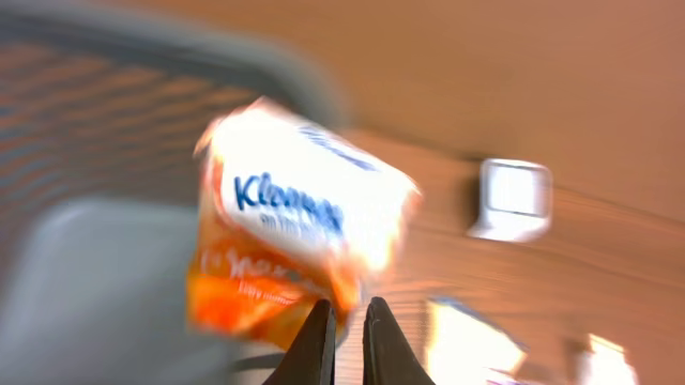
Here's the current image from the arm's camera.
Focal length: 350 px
Q: Tell me if pixel (290, 57) is farther away than pixel (512, 244). True or false?
A: false
Q: What is the depth value of pixel (111, 126)? Answer in inches.
A: 18.8 in or so.
Q: Which is closer to the camera if you compare pixel (513, 323) and pixel (308, 321)?
A: Going with pixel (308, 321).
Q: How far off is pixel (583, 277) from whoever took this picture? Answer in inches.
A: Somewhere near 25.8 in.
Q: In this picture, how far from the camera is pixel (654, 149)? Answer in inches.
A: About 24.6 in.
Q: Calculate the distance from pixel (583, 277) to pixel (512, 244). Answer in inches.
A: Roughly 6.5 in.
